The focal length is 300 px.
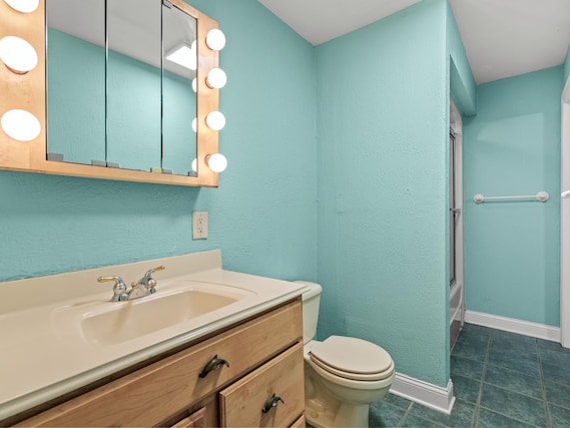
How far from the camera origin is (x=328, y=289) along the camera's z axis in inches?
85.9

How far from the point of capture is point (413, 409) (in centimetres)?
173

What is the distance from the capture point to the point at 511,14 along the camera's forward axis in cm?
198

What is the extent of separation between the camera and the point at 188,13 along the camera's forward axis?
4.32 ft

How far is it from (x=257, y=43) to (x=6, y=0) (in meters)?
1.19

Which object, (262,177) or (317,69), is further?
(317,69)

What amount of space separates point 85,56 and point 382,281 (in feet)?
6.20

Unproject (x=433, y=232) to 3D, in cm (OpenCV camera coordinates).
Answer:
(85, 10, 177)

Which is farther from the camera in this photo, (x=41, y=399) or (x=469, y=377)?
(x=469, y=377)

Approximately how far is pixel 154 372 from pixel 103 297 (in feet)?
1.61

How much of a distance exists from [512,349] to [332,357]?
6.40ft

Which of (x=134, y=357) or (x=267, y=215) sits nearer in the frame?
(x=134, y=357)

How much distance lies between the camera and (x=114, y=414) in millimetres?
590

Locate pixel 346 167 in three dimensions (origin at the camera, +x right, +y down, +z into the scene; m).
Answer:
(0.42, -0.32, 2.11)

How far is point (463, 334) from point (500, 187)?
1.42m

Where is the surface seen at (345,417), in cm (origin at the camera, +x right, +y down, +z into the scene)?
(29, 98, 146)

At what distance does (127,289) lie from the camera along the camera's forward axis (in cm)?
105

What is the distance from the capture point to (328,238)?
2.19 m

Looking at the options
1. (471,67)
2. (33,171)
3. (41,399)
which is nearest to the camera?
(41,399)

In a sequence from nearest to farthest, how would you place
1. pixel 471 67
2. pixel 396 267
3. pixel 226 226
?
pixel 226 226, pixel 396 267, pixel 471 67

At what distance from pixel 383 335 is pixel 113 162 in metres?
1.80

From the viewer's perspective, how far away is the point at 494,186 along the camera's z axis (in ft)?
9.78

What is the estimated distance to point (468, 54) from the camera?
8.17ft
